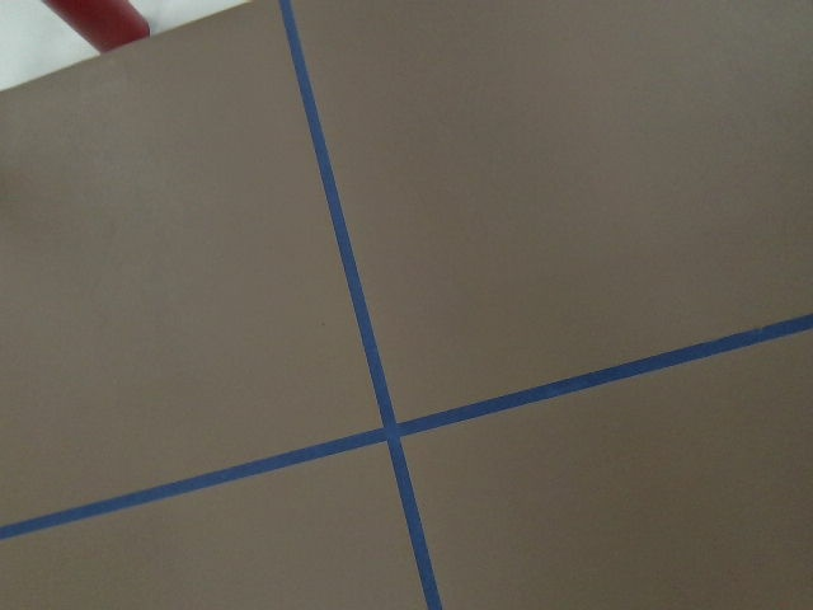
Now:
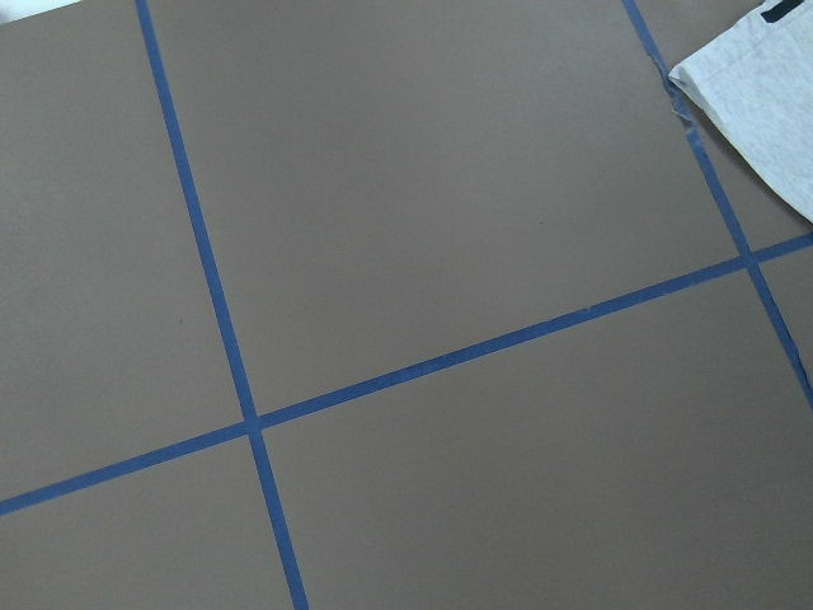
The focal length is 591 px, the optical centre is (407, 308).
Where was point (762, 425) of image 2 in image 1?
out of view
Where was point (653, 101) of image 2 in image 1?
out of view
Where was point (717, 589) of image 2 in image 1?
out of view
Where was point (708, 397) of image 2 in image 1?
out of view
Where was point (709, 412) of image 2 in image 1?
out of view
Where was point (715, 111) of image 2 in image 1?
out of view
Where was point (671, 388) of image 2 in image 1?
out of view
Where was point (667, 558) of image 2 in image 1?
out of view
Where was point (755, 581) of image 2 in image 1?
out of view
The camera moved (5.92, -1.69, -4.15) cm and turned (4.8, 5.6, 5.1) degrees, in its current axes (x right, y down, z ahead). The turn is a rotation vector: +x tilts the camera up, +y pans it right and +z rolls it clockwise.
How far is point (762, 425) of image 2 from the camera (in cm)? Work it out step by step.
In image 1: out of view, so can't triangulate
Depth by eye: about 43.7 cm
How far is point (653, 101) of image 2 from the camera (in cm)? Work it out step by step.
In image 1: out of view, so can't triangulate
Depth by eye: about 48.9 cm
